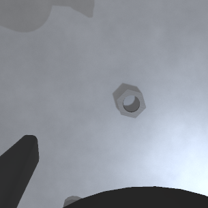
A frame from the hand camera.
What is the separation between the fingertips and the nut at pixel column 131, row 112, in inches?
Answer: Around 8 inches.
